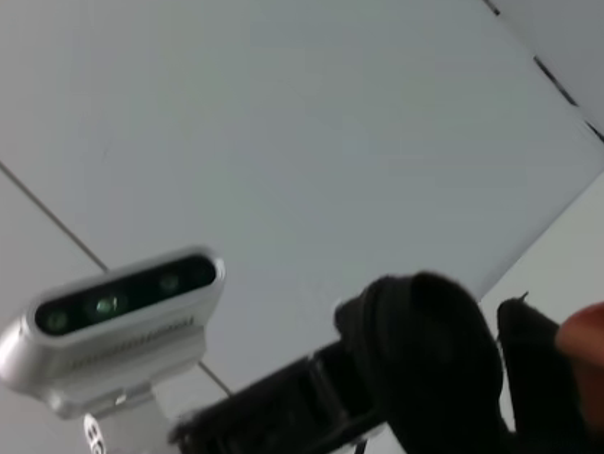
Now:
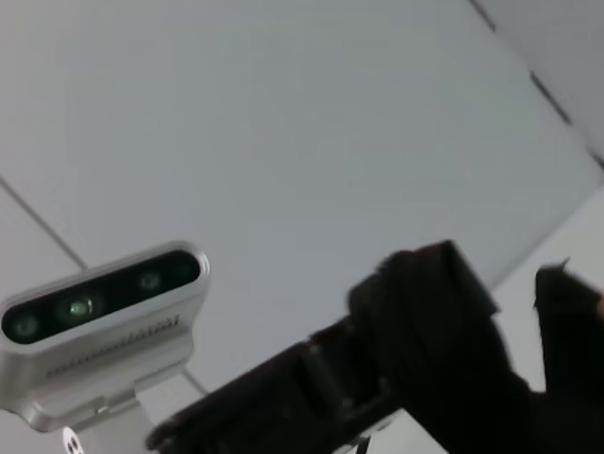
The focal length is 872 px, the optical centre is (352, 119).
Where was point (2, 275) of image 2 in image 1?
[18, 268]
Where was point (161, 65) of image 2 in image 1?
[168, 59]
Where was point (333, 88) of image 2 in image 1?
[338, 77]
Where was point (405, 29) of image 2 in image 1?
[408, 17]
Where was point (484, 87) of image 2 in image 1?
[488, 72]
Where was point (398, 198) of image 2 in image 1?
[405, 184]
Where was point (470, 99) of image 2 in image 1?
[474, 84]
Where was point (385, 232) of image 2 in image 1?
[393, 217]
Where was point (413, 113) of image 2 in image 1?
[418, 100]
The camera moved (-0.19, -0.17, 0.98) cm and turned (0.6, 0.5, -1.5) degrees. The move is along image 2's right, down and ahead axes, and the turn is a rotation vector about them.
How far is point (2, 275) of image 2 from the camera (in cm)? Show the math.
Same point in image 1: (18, 268)
Lens distortion: small
Corrected for the turn = (18, 268) rotated by (-0.6, -0.5, 1.5) degrees = (5, 269)
Disparity in y = 269 − 275 = -6 px, too small to triangulate
Depth by eye ≈ 68.3 cm
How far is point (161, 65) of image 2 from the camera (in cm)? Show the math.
Same point in image 1: (168, 59)
Lens distortion: small
Corrected for the turn = (168, 59) rotated by (-0.6, -0.5, 1.5) degrees = (162, 63)
Disparity in y = 63 − 65 = -2 px, too small to triangulate
Depth by eye ≈ 71.1 cm
